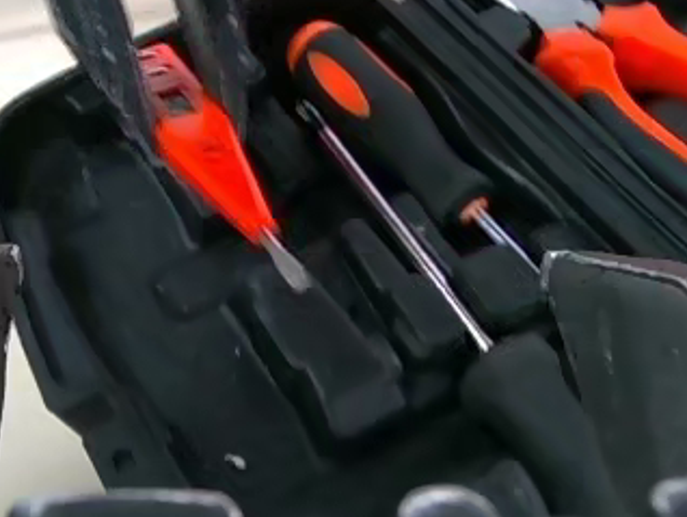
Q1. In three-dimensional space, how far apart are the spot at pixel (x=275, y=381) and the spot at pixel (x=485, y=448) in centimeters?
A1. 5 cm

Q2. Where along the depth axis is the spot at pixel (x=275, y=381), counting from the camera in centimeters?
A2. 21 cm

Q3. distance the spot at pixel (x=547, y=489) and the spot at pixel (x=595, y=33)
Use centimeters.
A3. 14 cm

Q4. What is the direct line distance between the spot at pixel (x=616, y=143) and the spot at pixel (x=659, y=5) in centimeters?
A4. 7 cm

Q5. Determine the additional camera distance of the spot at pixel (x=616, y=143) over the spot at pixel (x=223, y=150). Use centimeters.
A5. 3 cm

